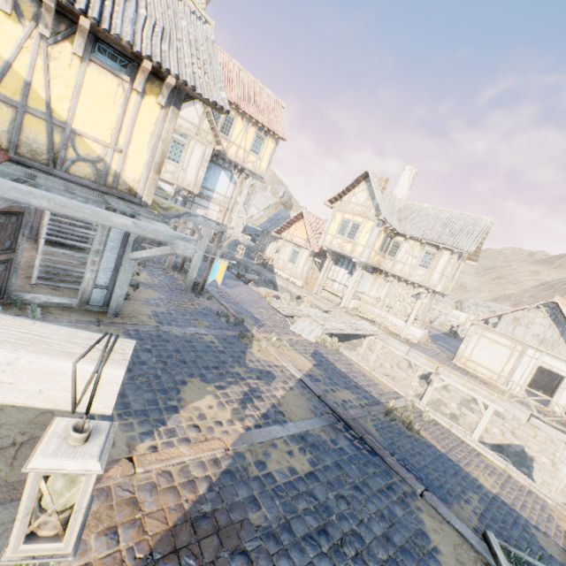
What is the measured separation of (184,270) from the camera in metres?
14.2

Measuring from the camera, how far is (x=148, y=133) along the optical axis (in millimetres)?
6629

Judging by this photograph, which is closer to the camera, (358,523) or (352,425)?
(358,523)

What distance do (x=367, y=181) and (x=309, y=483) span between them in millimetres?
19638

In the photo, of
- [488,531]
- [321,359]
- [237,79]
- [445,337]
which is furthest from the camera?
[445,337]

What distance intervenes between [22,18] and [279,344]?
9551 mm

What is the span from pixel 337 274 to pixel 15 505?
2181 centimetres

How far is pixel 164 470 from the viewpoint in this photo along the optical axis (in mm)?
3912

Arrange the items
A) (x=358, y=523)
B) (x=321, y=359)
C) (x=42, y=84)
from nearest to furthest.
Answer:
(x=358, y=523), (x=42, y=84), (x=321, y=359)

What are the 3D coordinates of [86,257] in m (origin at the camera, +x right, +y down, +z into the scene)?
(-6.11, -0.78, 8.79)

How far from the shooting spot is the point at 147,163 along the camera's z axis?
22.3ft

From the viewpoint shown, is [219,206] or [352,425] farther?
[219,206]

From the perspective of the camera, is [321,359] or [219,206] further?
[219,206]

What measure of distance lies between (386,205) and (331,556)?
20059 millimetres

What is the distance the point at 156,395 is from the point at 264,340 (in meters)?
4.82

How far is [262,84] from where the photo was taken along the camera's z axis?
67.1 ft

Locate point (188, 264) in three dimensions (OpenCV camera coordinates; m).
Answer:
(-5.47, -1.05, 16.44)

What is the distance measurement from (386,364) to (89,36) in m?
19.1

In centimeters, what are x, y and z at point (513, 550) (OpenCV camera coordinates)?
(390, 453, 479)

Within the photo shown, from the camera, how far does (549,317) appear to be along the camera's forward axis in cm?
1623

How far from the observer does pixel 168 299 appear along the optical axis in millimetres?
10062

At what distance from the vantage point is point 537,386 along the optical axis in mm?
20438

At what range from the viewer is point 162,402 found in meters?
5.12
